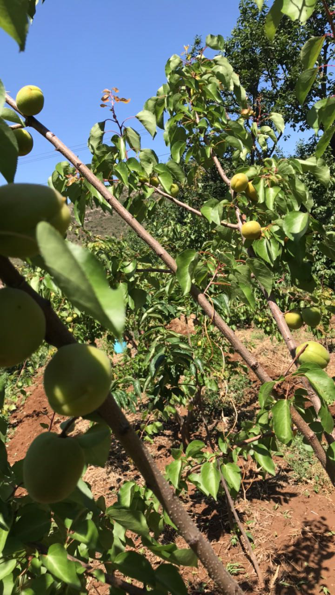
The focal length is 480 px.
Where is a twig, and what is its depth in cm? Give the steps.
Pixel: (189, 207)
Opposite edges: (145, 185), (236, 228)
Size in the image = sqrt((236 - 145)^2 + (228 - 185)^2) = 101 px
Actual size: about 18.7 cm
Distance from the camera = focal length * actual size / size in the image = 480 * 18.7 / 101 = 88.9 cm
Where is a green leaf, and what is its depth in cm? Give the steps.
Pixel: (81, 278)
Opposite edges: (37, 226), (122, 331)
Size in the image = sqrt((122 - 37)^2 + (331 - 226)^2) = 135 px
Actual size: about 6.5 cm
Distance from the camera = focal length * actual size / size in the image = 480 * 6.5 / 135 = 23.1 cm
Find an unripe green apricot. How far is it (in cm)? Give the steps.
Pixel: (77, 379)
Opposite edges: (62, 414), (92, 346)
Size in the image = sqrt((92 - 62)^2 + (414 - 346)^2) = 74 px
Actual size: about 4.7 cm
Distance from the camera = focal length * actual size / size in the image = 480 * 4.7 / 74 = 30.5 cm
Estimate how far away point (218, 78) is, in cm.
99.3
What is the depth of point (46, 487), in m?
0.336
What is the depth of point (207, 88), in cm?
97.2
